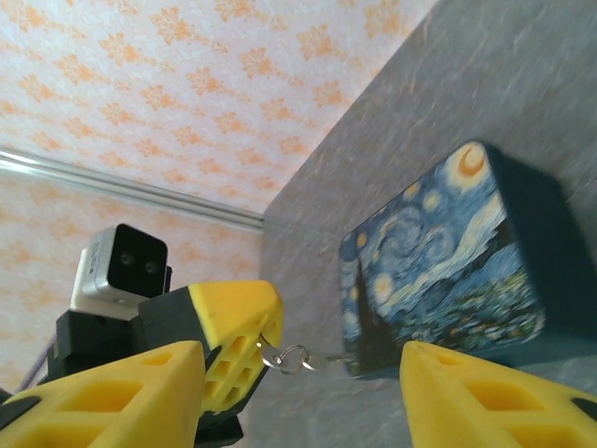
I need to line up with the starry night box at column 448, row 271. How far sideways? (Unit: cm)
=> About 9.1 centimetres right, I think.
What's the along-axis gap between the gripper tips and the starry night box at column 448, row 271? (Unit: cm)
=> Roughly 12.2 centimetres.
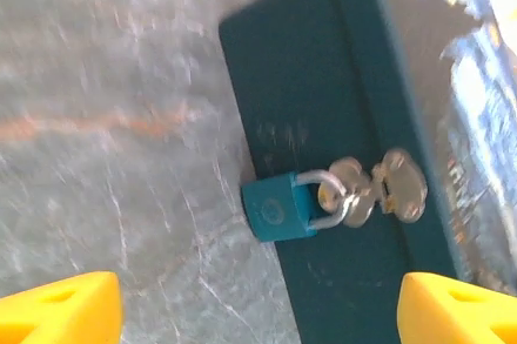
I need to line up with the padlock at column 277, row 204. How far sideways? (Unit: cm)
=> About 0.7 centimetres right, I think.
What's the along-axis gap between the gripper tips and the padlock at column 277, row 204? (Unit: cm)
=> Roughly 7.3 centimetres.
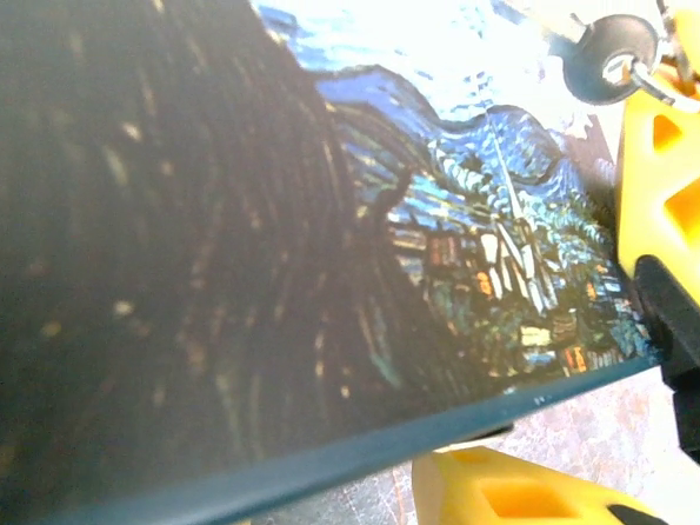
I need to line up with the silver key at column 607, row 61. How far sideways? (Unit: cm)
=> About 4.4 centimetres right, I think.
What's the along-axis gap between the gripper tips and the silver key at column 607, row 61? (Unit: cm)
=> Roughly 1.5 centimetres.
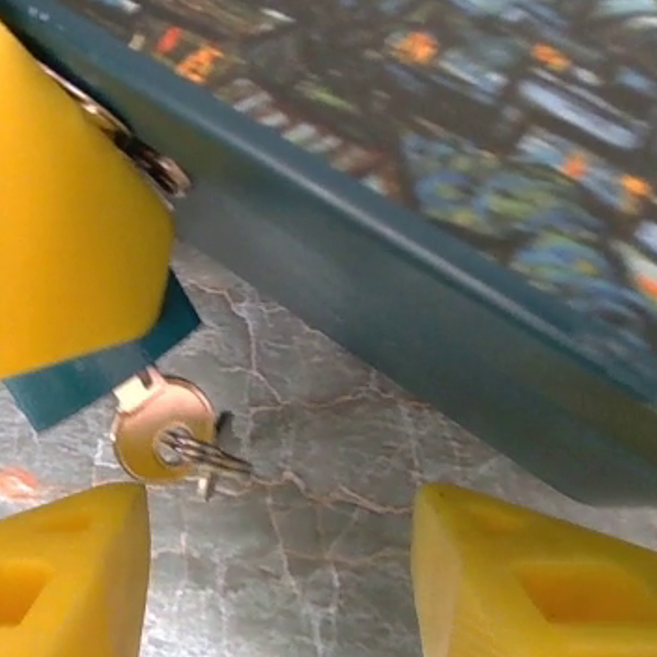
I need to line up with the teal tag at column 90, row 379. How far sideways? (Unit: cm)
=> About 2.7 centimetres left, I think.
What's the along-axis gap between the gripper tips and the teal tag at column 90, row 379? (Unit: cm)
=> Roughly 1.6 centimetres.
